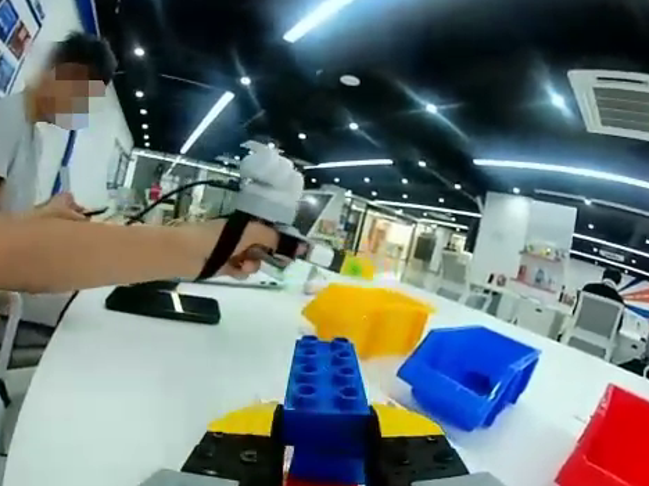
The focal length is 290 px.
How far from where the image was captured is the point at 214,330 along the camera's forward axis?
13.85 inches

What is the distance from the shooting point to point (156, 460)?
122 millimetres

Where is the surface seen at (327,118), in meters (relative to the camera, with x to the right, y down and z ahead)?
(0.051, -1.858, 4.067)

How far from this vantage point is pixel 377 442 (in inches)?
2.94

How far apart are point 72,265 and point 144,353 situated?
116 millimetres

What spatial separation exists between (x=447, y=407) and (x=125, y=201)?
663.0 cm

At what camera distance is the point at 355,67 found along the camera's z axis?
2.766 meters

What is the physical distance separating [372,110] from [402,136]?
2.318 ft

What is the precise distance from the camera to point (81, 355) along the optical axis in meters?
0.190

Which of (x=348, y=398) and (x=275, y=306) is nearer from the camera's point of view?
(x=348, y=398)

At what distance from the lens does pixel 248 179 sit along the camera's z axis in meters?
0.303

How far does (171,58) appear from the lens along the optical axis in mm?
2893

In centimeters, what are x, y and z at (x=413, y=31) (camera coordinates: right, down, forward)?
(77.0, -188.0, 197.7)

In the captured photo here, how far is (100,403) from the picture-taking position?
147 millimetres

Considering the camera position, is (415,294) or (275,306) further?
(415,294)

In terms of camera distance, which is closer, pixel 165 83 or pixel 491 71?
pixel 491 71

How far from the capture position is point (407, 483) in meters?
0.050

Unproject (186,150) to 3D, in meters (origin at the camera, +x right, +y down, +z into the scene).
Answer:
(-2.773, -1.931, 5.258)

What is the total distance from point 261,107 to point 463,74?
2953mm

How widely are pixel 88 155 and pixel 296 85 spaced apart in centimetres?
328.8

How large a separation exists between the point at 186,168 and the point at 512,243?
625.5 centimetres

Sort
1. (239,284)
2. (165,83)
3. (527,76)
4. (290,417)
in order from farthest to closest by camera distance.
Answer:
(165,83)
(527,76)
(239,284)
(290,417)

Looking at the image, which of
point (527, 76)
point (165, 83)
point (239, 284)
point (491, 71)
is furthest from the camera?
point (165, 83)
